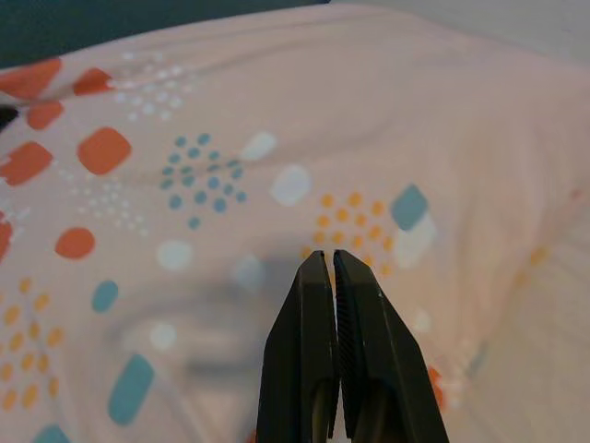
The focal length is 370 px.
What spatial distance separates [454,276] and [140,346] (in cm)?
17.9

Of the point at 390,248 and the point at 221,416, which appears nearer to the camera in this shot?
the point at 221,416

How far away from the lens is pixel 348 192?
0.755 feet

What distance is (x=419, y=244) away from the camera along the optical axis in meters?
0.21

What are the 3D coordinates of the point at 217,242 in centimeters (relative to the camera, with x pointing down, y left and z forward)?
(1.5, 4.7, 22.5)

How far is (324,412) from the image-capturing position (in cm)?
6.9

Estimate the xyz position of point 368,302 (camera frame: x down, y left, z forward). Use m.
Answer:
(0.019, -0.016, 0.083)

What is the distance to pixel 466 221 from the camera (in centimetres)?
22.3

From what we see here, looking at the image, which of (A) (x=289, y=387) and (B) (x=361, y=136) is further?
(B) (x=361, y=136)

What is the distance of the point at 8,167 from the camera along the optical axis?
24.1cm

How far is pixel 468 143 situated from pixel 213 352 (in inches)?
8.02

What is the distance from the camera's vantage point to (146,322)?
20.8 centimetres

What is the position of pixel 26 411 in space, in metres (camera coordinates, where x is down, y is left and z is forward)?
(0.100, 0.139, 0.193)

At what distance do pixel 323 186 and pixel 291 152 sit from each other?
1.36 inches

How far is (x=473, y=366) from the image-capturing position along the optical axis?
20.6 cm

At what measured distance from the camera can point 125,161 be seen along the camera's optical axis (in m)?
0.25

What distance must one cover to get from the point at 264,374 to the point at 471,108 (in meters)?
0.25

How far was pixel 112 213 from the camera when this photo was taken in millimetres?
234

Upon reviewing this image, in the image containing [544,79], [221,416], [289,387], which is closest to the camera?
[289,387]

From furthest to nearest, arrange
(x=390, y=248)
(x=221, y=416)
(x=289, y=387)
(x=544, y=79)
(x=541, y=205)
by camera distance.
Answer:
(x=544, y=79) → (x=541, y=205) → (x=390, y=248) → (x=221, y=416) → (x=289, y=387)

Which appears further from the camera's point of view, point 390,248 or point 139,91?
point 139,91

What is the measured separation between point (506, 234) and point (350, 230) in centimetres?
9.7

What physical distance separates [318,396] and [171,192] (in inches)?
7.81
